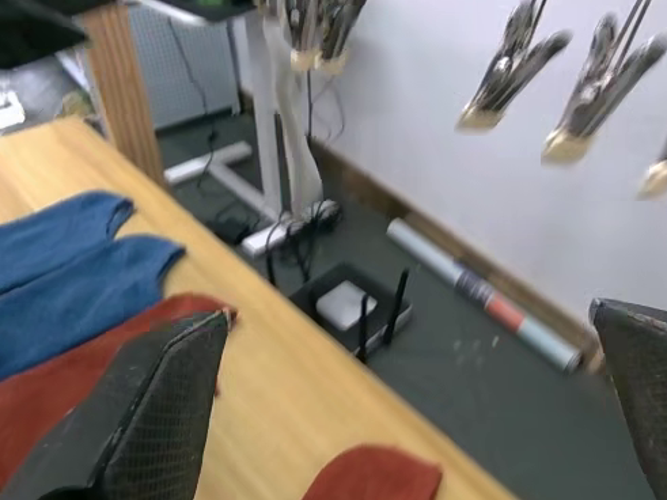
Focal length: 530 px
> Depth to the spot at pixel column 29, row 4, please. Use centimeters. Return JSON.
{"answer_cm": 18.5}
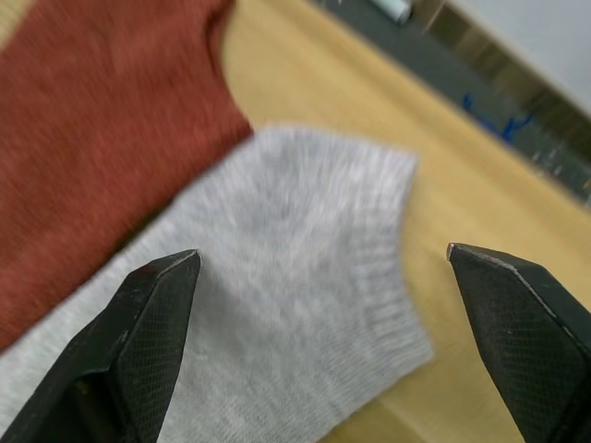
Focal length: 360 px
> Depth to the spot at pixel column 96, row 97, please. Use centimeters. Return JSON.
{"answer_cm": 12.4}
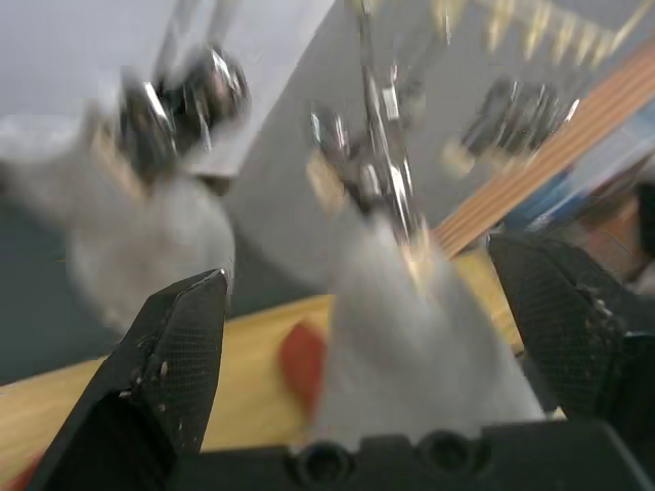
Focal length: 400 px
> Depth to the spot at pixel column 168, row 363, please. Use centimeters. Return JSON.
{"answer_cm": 7.0}
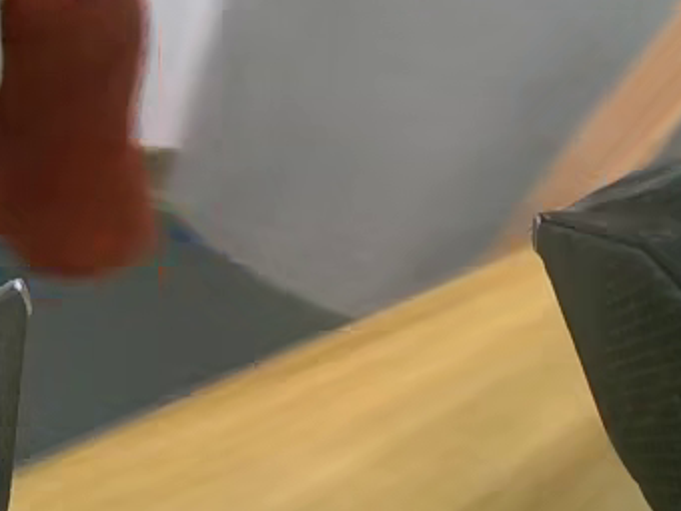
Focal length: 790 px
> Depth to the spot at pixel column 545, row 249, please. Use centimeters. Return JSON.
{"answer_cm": 11.2}
